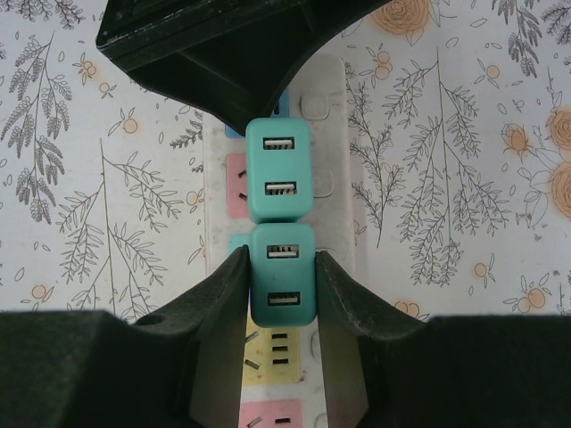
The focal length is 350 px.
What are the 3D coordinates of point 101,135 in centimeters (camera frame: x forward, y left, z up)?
(20.5, 11.0, 4.6)

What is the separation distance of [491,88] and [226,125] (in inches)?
7.09

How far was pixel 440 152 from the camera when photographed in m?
0.23

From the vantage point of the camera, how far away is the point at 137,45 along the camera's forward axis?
102 mm

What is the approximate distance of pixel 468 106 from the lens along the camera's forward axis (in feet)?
0.76

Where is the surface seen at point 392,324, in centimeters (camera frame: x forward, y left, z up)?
(7.3, -2.2, -2.3)

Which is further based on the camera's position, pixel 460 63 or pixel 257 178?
pixel 460 63

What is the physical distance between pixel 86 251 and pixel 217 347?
161 millimetres

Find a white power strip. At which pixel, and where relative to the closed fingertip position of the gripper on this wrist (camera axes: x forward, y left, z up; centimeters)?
[335, 178], offset (3.7, -2.7, 3.7)

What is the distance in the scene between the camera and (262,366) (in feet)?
0.56

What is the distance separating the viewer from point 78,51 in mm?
208

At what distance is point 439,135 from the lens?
227 mm

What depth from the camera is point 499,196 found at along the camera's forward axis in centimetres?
22.8

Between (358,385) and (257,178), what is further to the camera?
(257,178)

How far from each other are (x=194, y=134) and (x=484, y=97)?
19.0 cm

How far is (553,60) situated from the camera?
0.24 m

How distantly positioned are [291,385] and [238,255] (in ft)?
0.27
